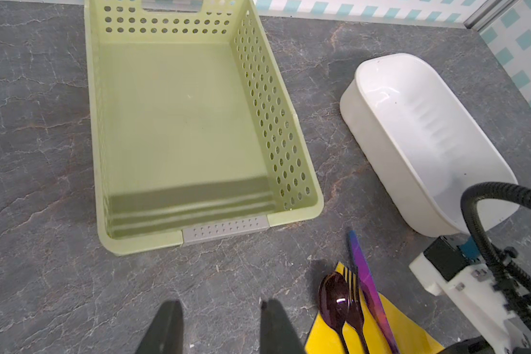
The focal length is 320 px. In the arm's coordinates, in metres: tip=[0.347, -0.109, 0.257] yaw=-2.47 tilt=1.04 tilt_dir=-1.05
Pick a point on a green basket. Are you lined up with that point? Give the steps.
Green basket: pixel (272, 117)
Where the gripper would land, going straight down: (151, 342)
Error right in the picture ≈ 0.120 m
Error up in the picture ≈ 0.217 m
Picture right, in the arm's axes = (cos(yaw), sin(yaw)) = (cos(-2.47), sin(-2.47)) = (-0.783, -0.622)
Picture up, in the arm's axes = (-sin(yaw), cos(yaw)) = (0.622, -0.783)
Move = error right × picture right + error up × picture up = 0.120 × (-0.783, -0.622) + 0.217 × (0.622, -0.783) = (0.041, -0.245) m
Goal = tip + move = (0.347, -0.109) + (0.041, -0.245) = (0.388, -0.354) m
Length of the move = √(0.041² + (-0.245)²) = 0.248 m
Lined up (within 0.02 m)? 0.248 ≥ 0.02, so no
